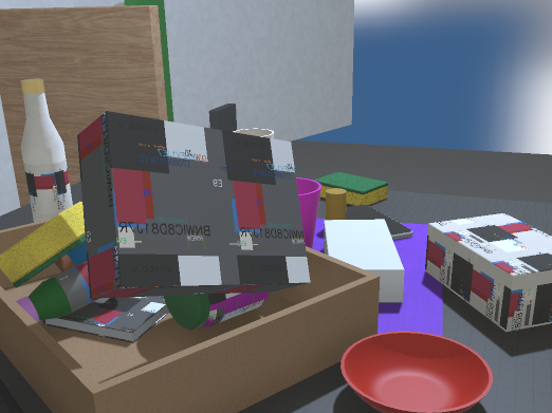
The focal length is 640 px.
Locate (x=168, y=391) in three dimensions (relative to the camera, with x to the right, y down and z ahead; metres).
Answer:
(-0.083, 0.144, 0.485)

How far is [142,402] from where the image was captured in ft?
1.55

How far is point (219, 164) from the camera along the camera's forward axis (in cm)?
59.8

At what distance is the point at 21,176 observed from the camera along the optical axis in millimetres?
2679

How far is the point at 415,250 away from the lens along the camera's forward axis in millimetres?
878

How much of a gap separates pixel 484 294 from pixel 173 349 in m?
0.34

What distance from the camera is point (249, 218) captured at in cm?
60.5

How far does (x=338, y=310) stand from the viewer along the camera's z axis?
59.4 centimetres

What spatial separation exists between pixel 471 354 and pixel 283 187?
239 mm

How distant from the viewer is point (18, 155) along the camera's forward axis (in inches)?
104.34

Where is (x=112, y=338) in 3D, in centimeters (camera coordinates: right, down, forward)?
(-17.1, 13.8, 65.8)

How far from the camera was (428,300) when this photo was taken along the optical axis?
73.4cm

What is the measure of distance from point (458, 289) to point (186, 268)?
13.88 inches
